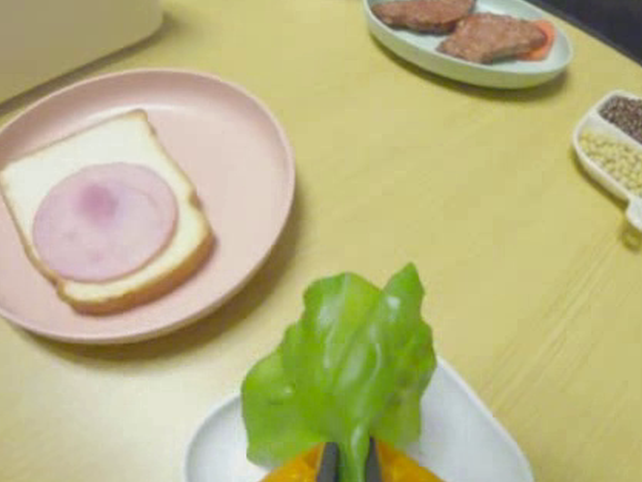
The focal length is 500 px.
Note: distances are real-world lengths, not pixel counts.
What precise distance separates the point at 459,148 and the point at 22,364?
1.071 ft

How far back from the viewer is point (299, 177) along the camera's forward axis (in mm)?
324

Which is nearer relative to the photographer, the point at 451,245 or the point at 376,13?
the point at 451,245

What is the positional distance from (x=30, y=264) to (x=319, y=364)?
195 millimetres

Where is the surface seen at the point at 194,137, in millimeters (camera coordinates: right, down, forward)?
(-83, -77, 316)

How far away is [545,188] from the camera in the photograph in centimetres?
33.3

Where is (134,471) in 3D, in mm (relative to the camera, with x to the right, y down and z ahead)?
(-90, 123, 203)

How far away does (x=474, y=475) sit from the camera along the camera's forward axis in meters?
0.21

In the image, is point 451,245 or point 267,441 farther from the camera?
point 451,245

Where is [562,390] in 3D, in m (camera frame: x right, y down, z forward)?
(0.132, 0.094, 0.244)

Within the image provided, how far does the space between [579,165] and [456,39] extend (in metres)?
0.17

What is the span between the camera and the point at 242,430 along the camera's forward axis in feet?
0.71

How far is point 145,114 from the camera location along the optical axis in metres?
0.31

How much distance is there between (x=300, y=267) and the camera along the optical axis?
282 mm

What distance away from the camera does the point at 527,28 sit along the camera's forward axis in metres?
0.42

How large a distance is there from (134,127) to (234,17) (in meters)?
0.23

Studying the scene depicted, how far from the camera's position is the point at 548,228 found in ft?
1.02

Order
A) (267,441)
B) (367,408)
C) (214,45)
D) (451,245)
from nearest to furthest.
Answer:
(367,408)
(267,441)
(451,245)
(214,45)

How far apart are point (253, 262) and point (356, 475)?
0.15 metres

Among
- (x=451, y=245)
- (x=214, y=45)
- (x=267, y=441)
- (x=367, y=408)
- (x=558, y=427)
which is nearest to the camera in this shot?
(x=367, y=408)

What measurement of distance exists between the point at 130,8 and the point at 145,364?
0.32 meters

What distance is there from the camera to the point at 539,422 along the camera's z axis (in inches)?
9.16

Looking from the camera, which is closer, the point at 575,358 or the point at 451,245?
the point at 575,358
